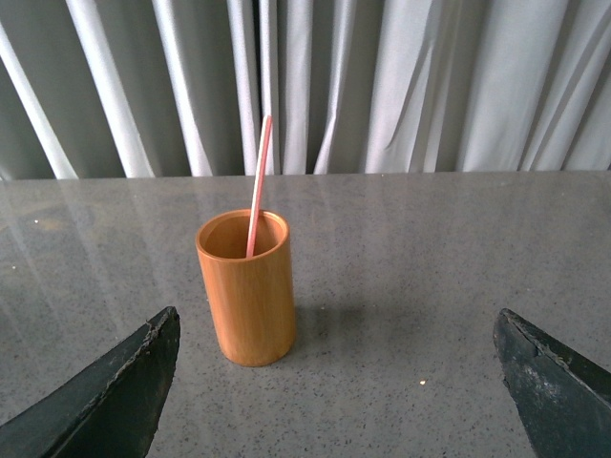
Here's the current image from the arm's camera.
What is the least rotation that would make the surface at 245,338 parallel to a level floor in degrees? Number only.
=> 89
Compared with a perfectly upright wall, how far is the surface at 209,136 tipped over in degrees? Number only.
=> 1
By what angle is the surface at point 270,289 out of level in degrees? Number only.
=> 89
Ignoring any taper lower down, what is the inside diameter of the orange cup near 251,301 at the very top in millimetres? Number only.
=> 75
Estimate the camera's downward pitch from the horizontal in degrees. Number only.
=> 33
